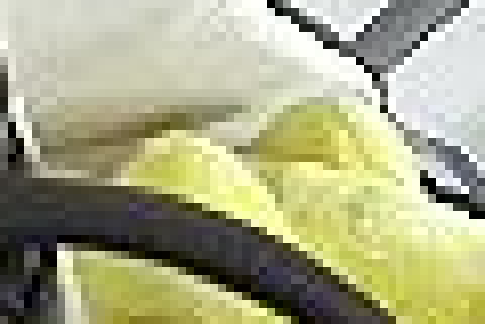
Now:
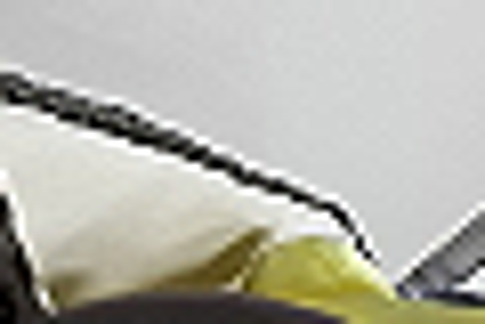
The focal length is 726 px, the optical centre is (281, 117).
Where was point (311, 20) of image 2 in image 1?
out of view
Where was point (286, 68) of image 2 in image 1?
out of view
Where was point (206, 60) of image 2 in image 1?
out of view
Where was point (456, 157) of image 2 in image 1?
out of view
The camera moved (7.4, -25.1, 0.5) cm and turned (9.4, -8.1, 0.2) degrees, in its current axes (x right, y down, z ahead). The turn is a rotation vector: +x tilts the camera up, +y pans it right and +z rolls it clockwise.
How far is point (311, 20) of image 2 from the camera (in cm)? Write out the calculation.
Match in image 1: out of view, so can't triangulate
Depth by eye ≈ 80.5 cm
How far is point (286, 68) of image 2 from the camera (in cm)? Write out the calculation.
Match in image 1: out of view, so can't triangulate
Depth by eye ≈ 85.1 cm
